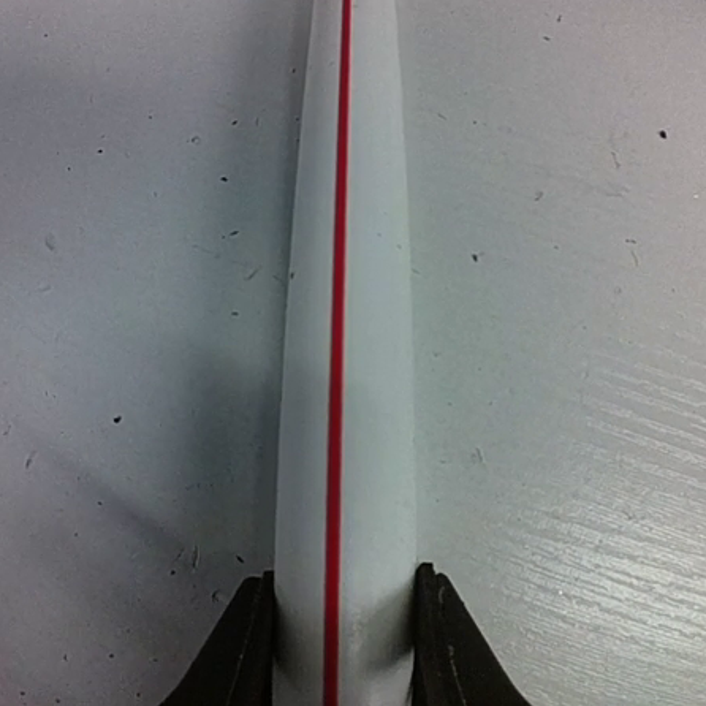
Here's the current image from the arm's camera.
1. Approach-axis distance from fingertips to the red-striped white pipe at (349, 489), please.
0.3 inches
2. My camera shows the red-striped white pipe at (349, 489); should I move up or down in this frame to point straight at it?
up
